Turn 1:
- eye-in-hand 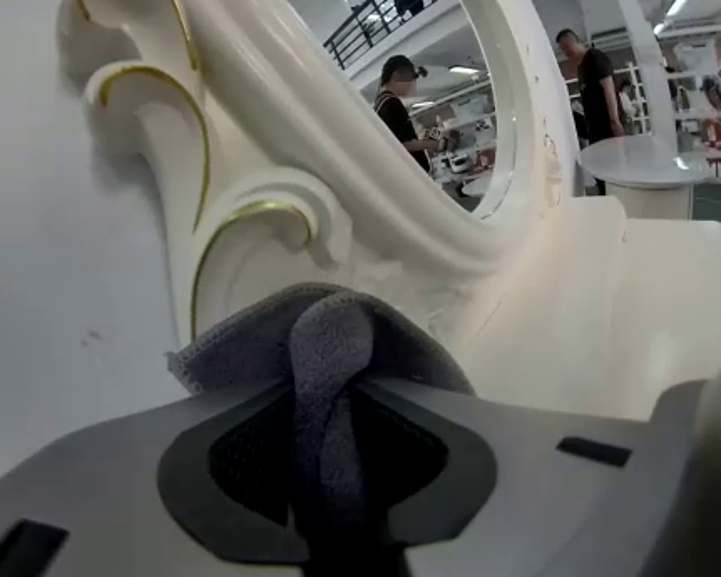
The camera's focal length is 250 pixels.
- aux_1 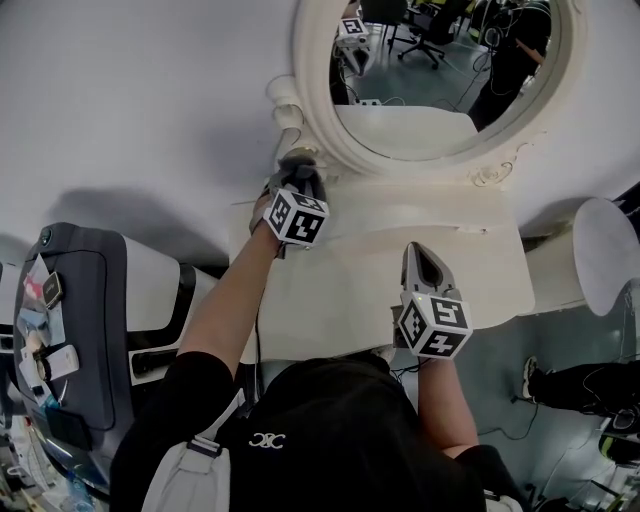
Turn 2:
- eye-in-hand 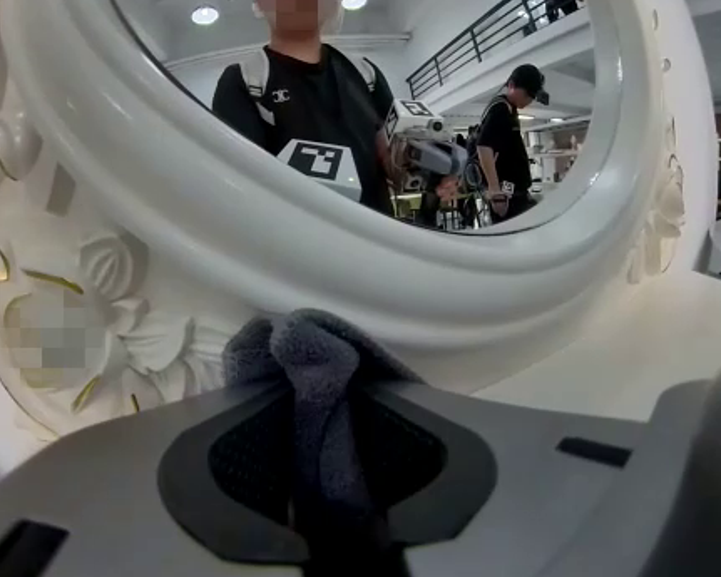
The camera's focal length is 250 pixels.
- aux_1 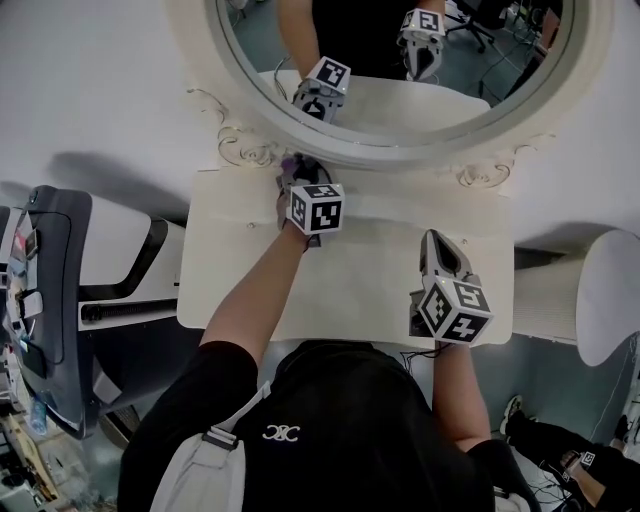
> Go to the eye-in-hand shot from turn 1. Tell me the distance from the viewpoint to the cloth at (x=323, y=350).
0.094 meters
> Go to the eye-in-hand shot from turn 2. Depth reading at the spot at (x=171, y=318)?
0.083 meters
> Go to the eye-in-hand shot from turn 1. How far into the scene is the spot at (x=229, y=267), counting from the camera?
0.086 meters
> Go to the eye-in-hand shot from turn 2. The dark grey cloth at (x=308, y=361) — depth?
0.091 meters
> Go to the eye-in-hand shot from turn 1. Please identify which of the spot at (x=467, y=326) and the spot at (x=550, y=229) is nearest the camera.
the spot at (x=467, y=326)
